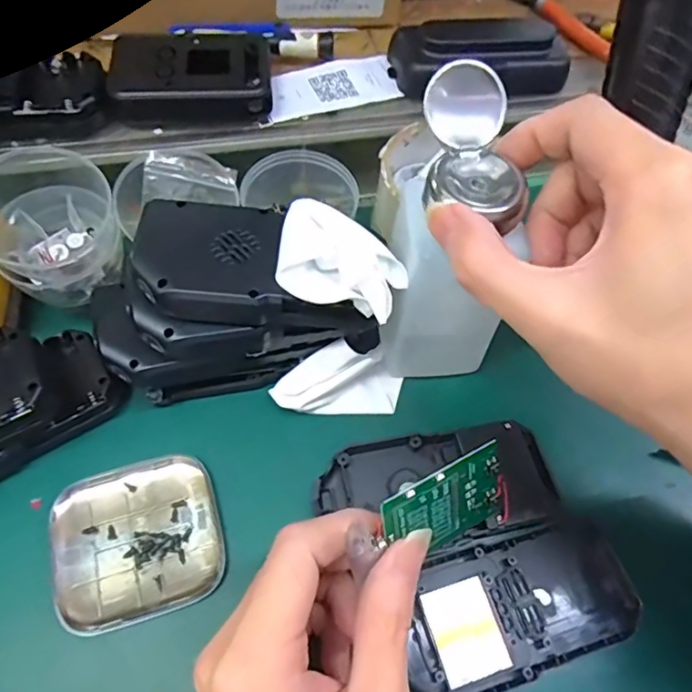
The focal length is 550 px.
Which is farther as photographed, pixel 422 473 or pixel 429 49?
pixel 429 49

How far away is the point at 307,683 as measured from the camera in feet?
0.573

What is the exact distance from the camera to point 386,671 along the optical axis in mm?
184

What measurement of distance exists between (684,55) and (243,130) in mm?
216

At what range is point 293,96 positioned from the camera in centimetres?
32.9

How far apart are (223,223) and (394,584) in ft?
0.564

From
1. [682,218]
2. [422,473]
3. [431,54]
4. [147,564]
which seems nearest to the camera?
[682,218]

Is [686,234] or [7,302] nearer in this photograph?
[686,234]

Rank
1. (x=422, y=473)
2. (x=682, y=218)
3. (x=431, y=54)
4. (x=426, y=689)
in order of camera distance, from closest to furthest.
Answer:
(x=682, y=218)
(x=426, y=689)
(x=422, y=473)
(x=431, y=54)

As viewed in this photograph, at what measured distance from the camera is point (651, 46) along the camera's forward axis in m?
0.227

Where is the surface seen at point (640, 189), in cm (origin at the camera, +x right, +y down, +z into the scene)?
(9.2, -4.9, 17.2)

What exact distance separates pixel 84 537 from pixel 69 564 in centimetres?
1.3

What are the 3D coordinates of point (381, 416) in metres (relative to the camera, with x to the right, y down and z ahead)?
(0.019, 0.038, 0.297)

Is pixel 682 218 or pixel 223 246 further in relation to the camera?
pixel 223 246

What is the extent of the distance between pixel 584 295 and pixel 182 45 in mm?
266

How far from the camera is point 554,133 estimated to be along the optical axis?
0.205 meters

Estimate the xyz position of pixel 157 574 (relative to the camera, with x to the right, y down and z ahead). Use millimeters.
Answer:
(-86, 104, 251)

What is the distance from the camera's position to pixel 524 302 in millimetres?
187

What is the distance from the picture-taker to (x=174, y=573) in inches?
9.89

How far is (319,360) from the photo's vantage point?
11.31 inches

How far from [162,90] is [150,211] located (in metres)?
0.082

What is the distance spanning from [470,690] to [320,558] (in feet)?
0.326

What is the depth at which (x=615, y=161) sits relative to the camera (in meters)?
0.182
